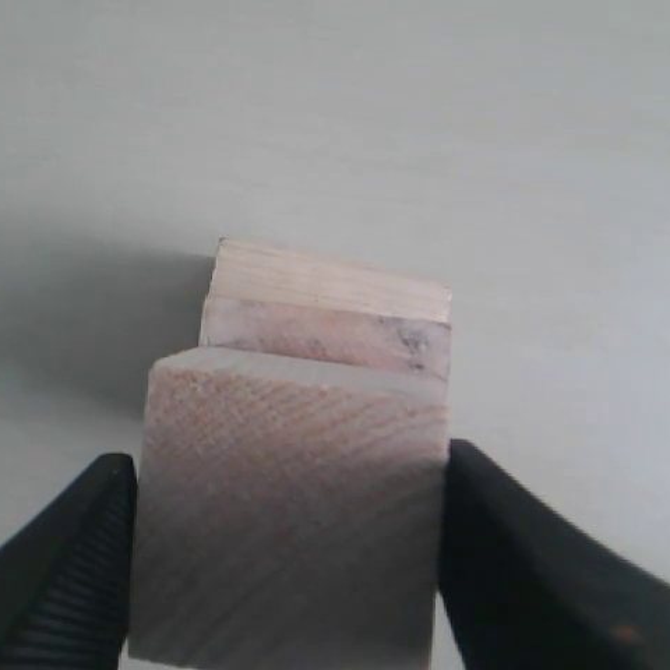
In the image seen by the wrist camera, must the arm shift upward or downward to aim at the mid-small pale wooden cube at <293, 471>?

up

